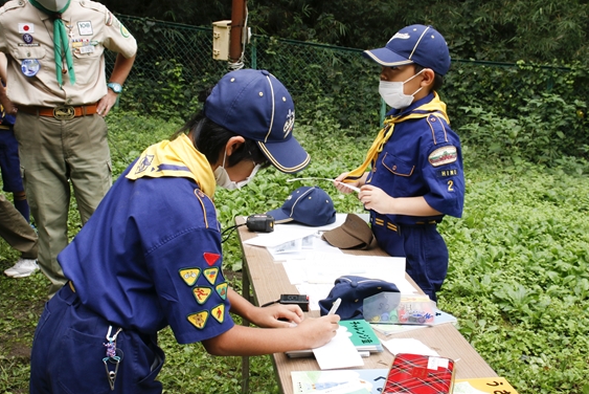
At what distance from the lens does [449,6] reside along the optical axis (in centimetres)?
1047

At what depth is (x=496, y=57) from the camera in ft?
33.3

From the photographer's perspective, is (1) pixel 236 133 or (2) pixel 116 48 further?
(2) pixel 116 48

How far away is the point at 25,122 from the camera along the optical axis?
3345mm

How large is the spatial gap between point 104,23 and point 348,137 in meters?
5.16

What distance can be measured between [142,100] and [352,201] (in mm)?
4626

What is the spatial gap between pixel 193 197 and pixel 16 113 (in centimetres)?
252

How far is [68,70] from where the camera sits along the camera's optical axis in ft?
10.9

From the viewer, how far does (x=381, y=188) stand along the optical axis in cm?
266

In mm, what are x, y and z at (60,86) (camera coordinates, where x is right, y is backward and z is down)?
(-1268, -3328, -597)

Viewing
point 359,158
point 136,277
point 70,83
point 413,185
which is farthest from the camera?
point 359,158

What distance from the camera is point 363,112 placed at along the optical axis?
348 inches

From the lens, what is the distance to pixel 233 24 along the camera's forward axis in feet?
19.4

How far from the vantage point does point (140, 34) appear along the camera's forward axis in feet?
29.2

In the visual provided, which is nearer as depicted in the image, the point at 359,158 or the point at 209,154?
the point at 209,154

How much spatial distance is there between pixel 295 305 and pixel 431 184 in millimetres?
839

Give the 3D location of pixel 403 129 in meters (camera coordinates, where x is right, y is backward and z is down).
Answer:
(0.46, -2.63, -0.29)

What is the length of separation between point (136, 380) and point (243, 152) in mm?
653

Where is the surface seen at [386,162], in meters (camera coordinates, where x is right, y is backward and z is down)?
(0.39, -2.65, -0.15)

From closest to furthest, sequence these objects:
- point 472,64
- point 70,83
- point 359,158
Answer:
point 70,83 → point 359,158 → point 472,64

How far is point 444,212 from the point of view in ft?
7.98

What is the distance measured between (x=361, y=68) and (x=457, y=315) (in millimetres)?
5555

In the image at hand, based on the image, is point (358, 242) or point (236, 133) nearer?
point (236, 133)
